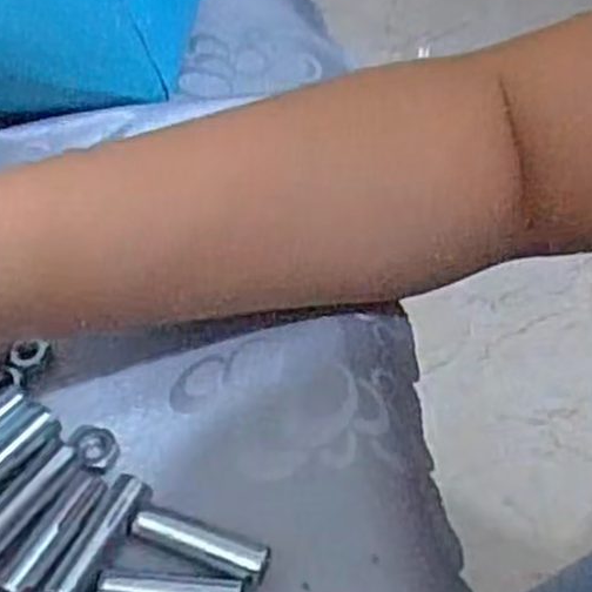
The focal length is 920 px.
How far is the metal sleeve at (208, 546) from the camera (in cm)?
26.1
